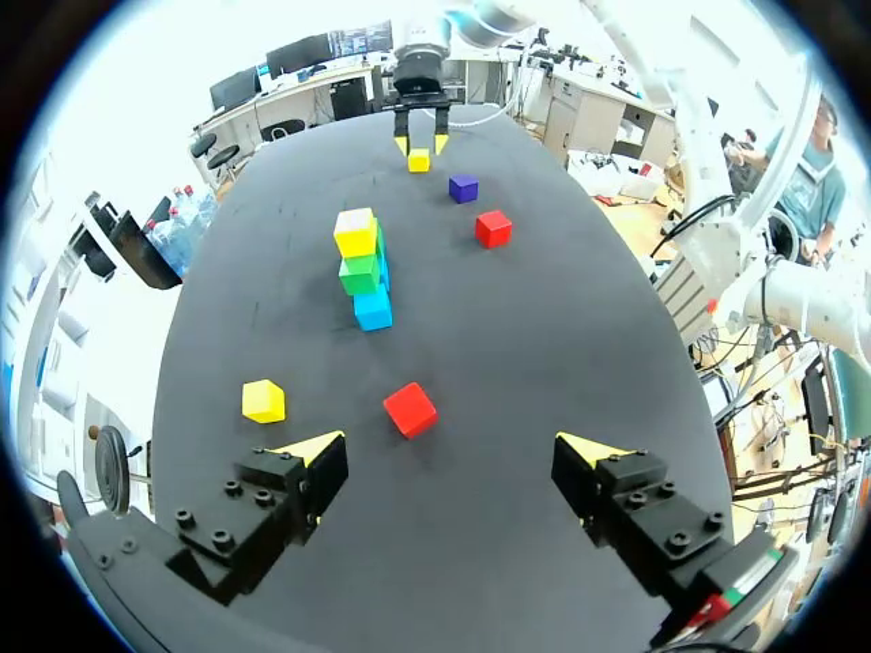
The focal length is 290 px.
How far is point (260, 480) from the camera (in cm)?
5.7
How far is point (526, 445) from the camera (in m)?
0.218
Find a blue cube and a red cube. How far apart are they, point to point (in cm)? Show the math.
Blue cube: at (373, 312), depth ≈ 24.8 cm
Red cube: at (410, 407), depth ≈ 20.5 cm
Offset in the image plane ≈ 8.3 cm
Depth offset = 24.8 - 20.5 = 4.3 cm
Straight-line distance = √(offset in the image plane² + depth offset²) = √(8.3² + 4.3²) = 9.3 cm
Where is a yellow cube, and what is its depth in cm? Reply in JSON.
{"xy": [261, 395], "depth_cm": 20.5}
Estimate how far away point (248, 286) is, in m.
0.301
